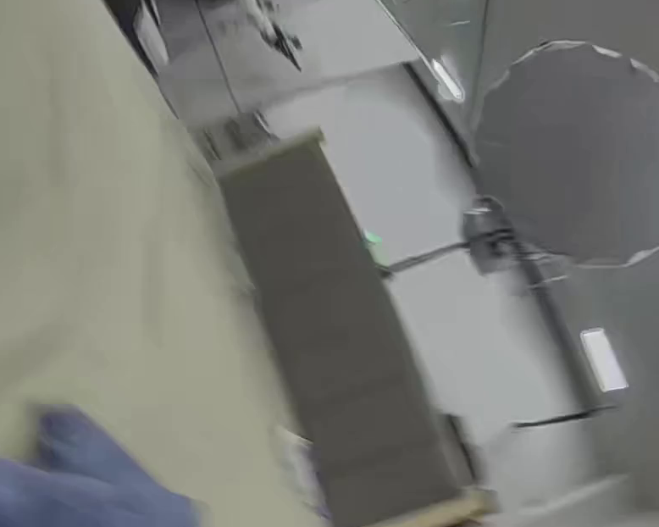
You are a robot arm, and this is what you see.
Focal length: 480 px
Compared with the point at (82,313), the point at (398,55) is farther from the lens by nine feet.
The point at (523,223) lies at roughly five feet from the camera.
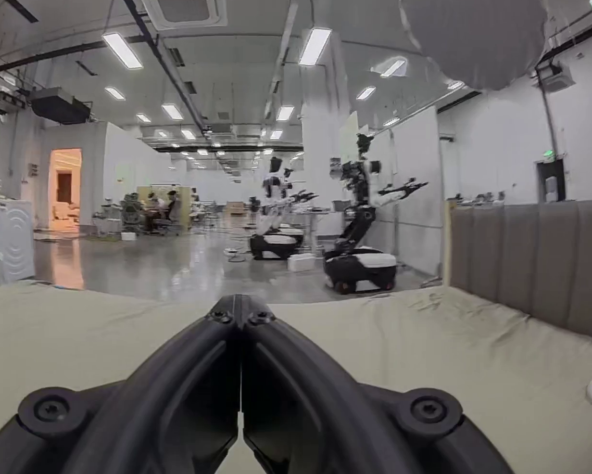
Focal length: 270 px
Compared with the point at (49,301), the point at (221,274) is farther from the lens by nine feet.
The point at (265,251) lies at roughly thirteen feet from the camera.
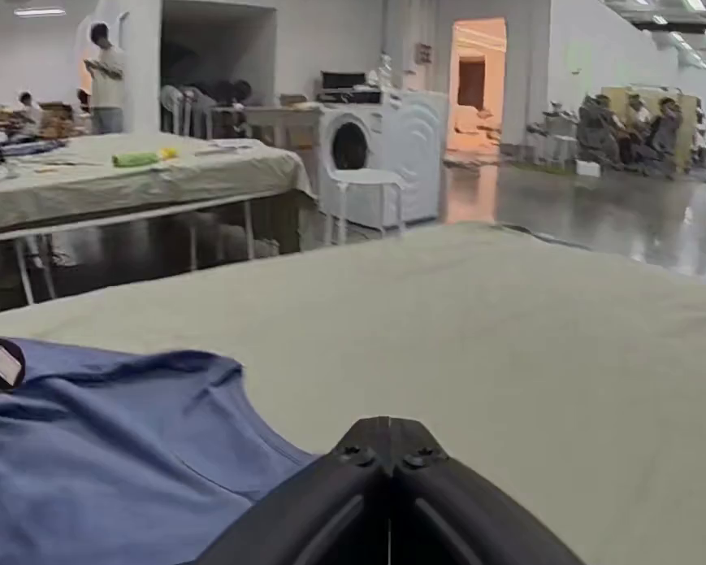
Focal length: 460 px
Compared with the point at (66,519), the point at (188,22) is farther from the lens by twenty feet.
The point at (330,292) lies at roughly two feet from the camera.
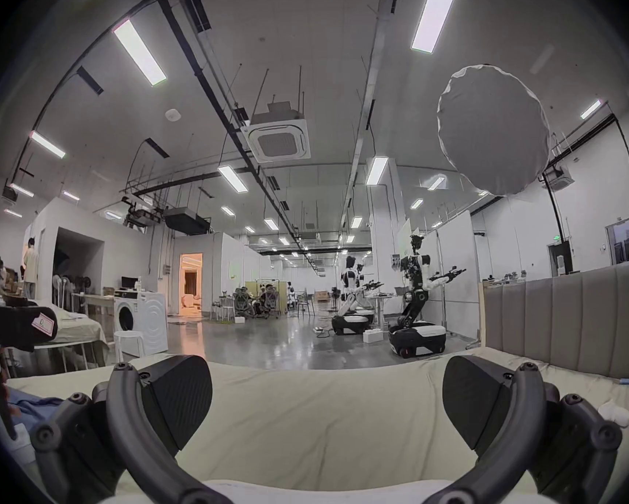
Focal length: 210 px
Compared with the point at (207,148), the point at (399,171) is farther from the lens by six feet.
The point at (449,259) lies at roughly nine feet from the camera.
